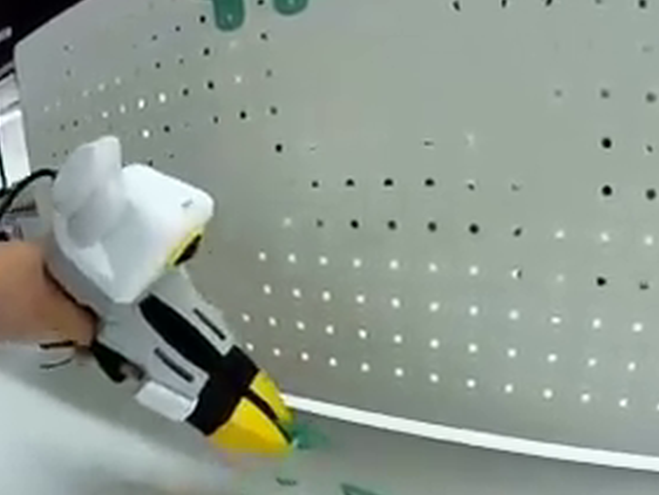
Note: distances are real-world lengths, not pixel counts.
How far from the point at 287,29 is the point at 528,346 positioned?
0.251 meters

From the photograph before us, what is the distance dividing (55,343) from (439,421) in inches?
10.37

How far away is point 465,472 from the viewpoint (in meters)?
0.293

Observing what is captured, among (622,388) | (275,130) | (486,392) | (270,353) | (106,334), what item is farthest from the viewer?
(270,353)

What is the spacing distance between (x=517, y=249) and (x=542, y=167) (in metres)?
0.050

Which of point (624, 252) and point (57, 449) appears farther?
point (57, 449)

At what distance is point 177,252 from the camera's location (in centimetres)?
23.9

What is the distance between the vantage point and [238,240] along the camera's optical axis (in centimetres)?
37.1

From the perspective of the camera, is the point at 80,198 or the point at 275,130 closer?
the point at 80,198

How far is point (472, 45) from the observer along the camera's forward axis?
0.253 m

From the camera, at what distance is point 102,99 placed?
400mm

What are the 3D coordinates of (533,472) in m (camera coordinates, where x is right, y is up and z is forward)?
(0.136, -0.144, 0.282)

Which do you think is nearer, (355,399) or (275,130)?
(275,130)

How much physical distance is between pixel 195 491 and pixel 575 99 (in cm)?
33.5

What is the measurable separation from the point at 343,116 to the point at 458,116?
72mm

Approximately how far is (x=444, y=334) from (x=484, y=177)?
10.5cm

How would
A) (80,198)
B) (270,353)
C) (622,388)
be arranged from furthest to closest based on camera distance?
(270,353)
(622,388)
(80,198)

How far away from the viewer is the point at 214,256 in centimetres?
38.7

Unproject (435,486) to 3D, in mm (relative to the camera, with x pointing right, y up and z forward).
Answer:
(69, -150, 284)

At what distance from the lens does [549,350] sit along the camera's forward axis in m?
0.279

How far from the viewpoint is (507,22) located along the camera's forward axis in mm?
240

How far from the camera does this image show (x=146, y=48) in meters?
0.361

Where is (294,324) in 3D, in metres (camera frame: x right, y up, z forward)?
(-0.026, -0.058, 0.369)
